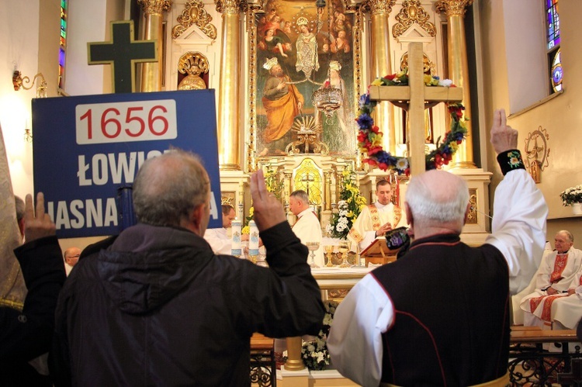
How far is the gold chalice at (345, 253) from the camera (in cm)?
603.9
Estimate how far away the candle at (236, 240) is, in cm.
579.7
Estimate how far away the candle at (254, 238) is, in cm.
548.0
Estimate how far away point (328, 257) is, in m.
6.41
